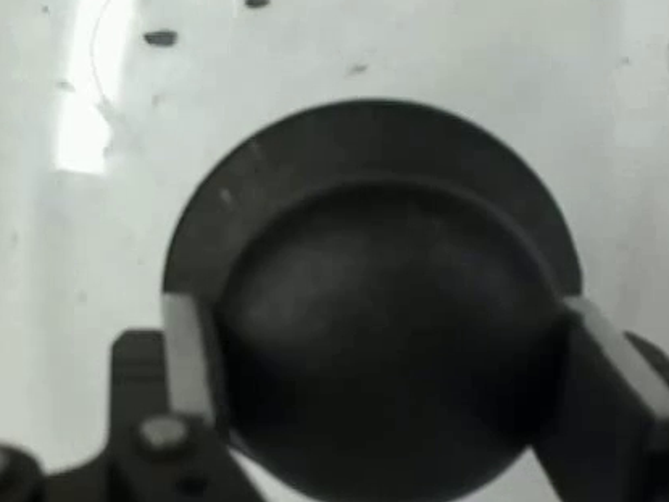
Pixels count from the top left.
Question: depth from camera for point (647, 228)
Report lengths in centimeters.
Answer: Approx. 26.5 centimeters

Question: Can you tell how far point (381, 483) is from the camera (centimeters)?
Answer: Approx. 16.3 centimeters

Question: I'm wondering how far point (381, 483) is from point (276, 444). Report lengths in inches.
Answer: Approx. 0.6 inches

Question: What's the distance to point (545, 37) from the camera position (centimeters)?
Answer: Approx. 26.0 centimeters

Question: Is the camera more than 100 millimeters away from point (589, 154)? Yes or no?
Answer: Yes

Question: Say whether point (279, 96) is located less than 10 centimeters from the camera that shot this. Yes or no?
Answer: No

